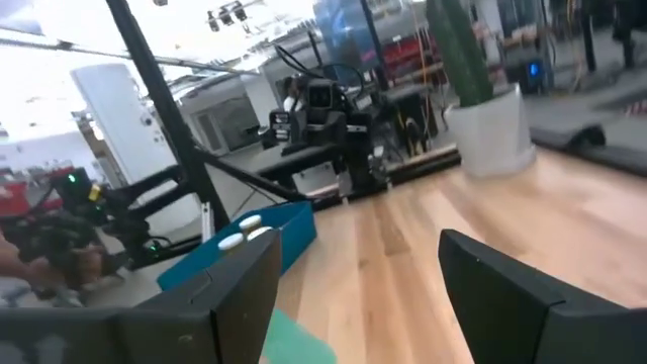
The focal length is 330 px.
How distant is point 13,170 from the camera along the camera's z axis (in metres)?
3.317

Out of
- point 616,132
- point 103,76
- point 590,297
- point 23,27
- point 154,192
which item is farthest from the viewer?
point 103,76

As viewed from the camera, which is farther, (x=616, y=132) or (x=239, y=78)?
(x=239, y=78)

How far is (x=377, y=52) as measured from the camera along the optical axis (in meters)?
1.103

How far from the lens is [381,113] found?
2.922ft

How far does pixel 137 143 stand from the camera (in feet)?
13.270

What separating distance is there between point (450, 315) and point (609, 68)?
5840 millimetres

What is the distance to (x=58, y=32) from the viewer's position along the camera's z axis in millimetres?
3321

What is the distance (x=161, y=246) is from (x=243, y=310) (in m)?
0.933

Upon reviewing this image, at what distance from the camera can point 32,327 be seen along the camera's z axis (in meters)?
0.038

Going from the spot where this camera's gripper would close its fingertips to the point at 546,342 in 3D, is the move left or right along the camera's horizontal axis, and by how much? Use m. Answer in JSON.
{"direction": "right", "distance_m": 0.028}

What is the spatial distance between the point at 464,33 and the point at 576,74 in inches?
213.40

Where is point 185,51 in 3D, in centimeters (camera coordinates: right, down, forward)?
(-202.7, -188.3, 465.4)

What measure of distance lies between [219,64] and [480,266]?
5232 millimetres

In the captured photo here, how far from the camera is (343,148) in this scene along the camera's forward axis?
74.9 cm

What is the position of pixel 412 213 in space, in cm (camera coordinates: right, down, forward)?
(15.7, 5.7, 59.6)

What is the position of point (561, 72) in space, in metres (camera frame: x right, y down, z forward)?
(3.437, -1.612, 4.732)

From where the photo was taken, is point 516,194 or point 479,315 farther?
point 516,194

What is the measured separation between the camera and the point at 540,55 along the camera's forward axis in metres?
4.768

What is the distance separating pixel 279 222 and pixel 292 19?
4586 mm

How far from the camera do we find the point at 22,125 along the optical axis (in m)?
3.413

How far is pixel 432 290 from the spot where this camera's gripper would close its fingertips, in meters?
0.319

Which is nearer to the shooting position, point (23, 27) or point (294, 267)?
point (294, 267)

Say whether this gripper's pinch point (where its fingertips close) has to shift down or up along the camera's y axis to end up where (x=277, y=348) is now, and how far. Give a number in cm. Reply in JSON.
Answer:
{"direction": "down", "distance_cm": 14.9}

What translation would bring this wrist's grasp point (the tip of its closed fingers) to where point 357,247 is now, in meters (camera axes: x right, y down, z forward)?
(0.041, 0.091, 0.447)

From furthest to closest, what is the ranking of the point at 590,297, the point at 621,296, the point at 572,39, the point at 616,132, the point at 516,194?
1. the point at 572,39
2. the point at 616,132
3. the point at 516,194
4. the point at 621,296
5. the point at 590,297

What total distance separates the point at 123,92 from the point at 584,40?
6111 millimetres
